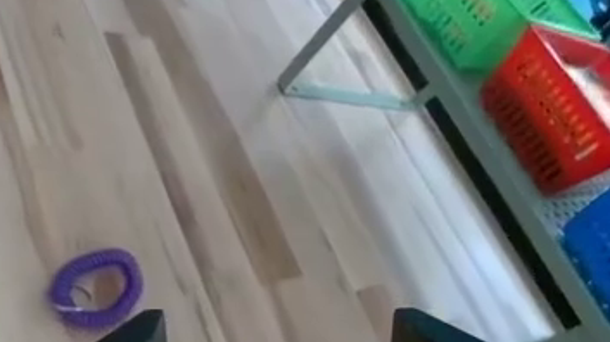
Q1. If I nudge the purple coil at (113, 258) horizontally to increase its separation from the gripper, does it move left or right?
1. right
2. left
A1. 2. left

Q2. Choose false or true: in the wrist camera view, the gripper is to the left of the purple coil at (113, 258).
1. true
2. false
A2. 2. false

